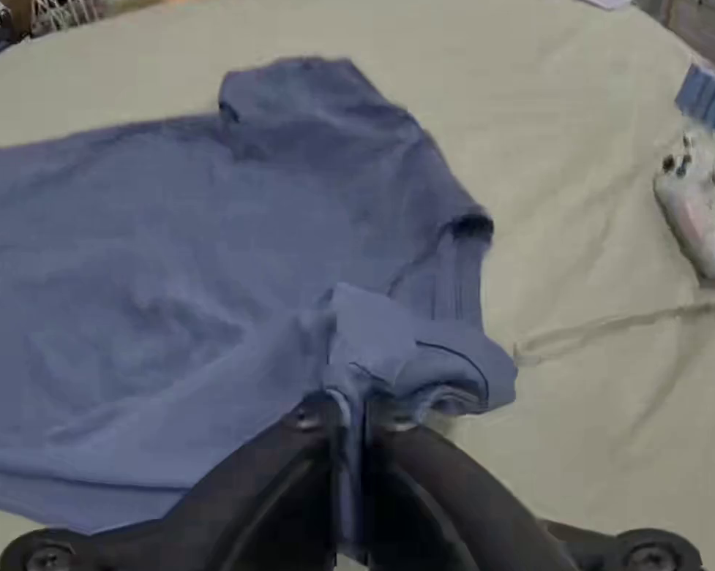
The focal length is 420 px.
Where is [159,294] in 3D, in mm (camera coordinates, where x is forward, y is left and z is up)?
(284, 144, -10)

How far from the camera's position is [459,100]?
1.336 ft

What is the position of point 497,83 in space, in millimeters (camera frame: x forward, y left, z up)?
(426, -166, 230)

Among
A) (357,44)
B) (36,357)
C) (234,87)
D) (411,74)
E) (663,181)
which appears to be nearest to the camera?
(36,357)

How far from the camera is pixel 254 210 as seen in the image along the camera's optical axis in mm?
327

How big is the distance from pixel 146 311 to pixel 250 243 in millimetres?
93

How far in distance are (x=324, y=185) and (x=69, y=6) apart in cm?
488.7

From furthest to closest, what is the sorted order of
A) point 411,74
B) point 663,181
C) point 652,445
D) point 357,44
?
point 357,44
point 411,74
point 663,181
point 652,445

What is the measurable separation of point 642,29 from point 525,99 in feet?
1.493

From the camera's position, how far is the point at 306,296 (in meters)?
0.278

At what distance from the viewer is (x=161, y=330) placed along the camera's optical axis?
0.267 m

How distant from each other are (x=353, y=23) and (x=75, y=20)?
4.363 metres

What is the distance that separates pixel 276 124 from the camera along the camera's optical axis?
0.356m

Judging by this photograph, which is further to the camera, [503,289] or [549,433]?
[503,289]

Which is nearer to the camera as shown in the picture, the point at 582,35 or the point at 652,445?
the point at 652,445

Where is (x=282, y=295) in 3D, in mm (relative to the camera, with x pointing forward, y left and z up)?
(279, 50, -8)

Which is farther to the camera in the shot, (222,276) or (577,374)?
(222,276)

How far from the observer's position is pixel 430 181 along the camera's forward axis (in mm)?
312

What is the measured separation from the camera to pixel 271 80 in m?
0.393

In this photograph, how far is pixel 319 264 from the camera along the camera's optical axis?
0.962 feet

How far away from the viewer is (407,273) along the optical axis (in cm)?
28.2

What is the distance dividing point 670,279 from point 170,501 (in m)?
0.355

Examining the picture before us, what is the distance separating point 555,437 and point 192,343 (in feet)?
0.754
